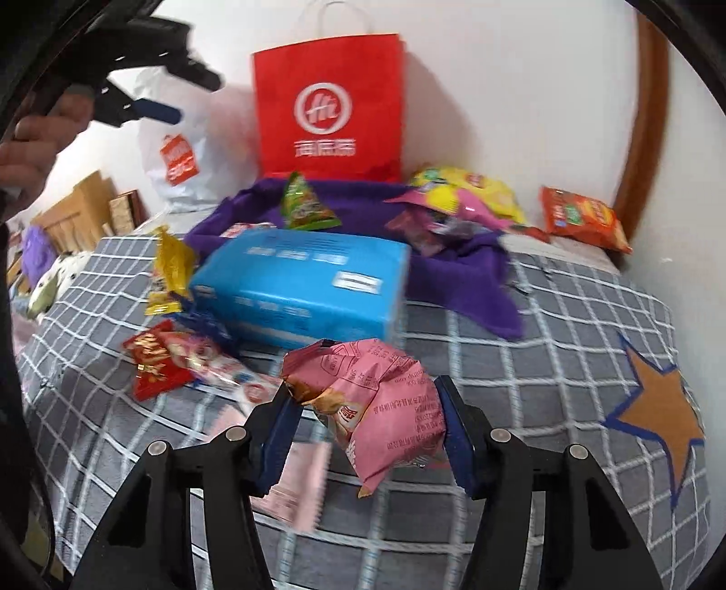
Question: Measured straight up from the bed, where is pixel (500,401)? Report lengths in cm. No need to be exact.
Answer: 0

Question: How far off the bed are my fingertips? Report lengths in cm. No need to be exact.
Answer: 5

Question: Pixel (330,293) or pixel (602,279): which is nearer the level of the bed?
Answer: pixel (602,279)

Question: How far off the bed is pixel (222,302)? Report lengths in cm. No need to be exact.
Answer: 4

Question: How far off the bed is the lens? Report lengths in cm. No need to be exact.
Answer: 16

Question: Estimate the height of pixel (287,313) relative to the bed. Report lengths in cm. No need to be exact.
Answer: 4

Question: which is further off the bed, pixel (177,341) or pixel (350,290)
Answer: pixel (350,290)

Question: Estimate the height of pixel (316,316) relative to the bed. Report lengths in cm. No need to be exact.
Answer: 5

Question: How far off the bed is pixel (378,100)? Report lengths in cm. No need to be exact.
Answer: 16

